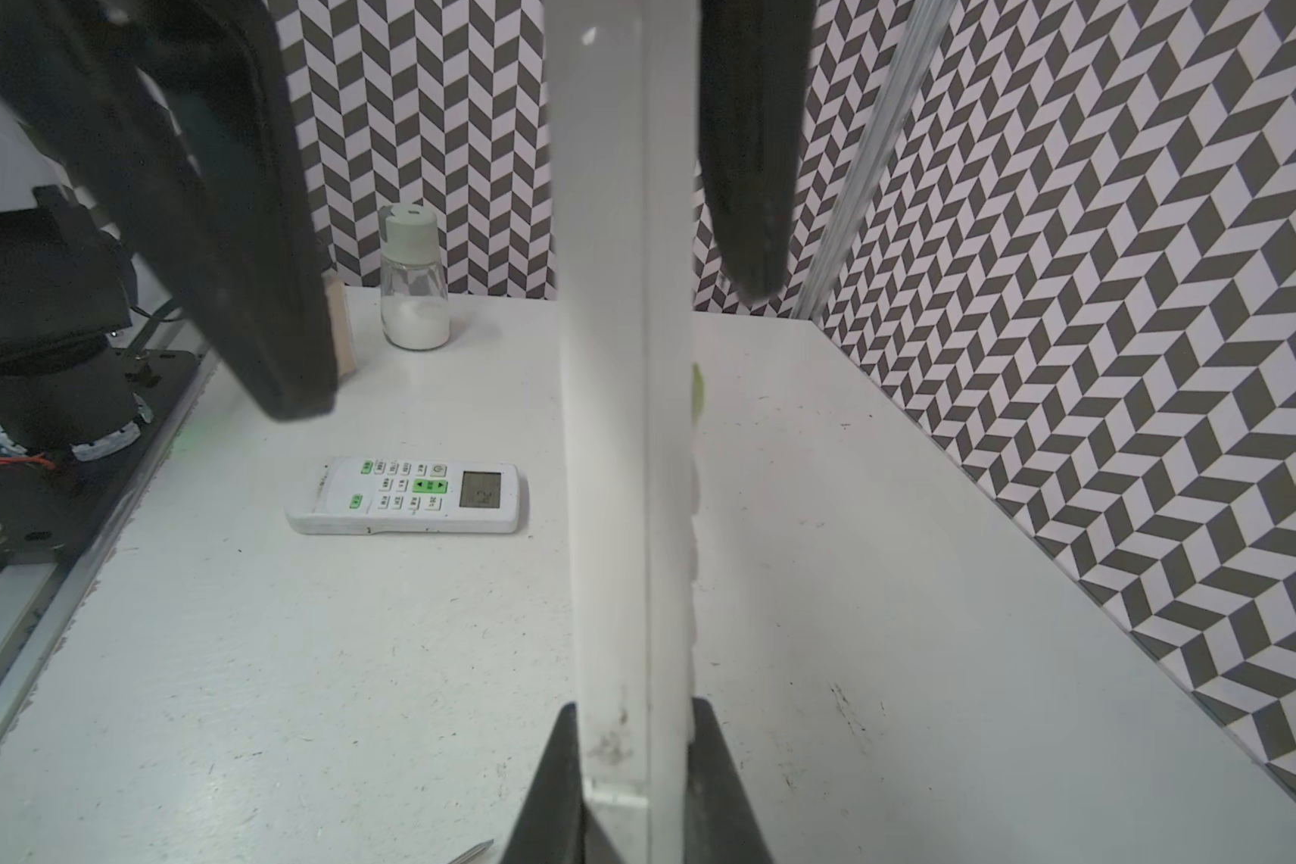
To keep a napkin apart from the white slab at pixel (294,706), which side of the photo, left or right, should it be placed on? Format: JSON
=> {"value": "right"}
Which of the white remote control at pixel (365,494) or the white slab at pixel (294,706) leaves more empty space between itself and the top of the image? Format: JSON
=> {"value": "the white slab"}
